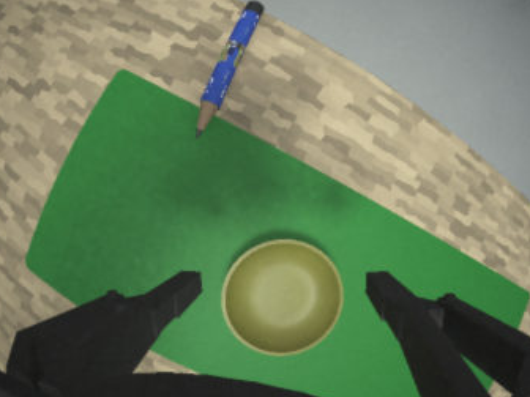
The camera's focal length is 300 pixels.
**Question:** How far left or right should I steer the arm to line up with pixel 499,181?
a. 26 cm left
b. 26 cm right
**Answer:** b

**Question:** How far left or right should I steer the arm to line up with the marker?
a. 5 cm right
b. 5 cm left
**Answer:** b

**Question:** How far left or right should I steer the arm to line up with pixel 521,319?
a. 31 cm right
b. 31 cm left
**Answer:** a

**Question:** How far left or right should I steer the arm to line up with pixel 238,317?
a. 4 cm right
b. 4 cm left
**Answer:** b

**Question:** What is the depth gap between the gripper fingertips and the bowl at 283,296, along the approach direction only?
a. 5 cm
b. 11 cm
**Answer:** b

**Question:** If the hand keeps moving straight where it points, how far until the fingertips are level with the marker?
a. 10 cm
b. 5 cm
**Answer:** a

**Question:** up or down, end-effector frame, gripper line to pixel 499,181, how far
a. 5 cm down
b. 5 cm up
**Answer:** b

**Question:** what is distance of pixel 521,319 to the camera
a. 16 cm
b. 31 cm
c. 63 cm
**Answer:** b

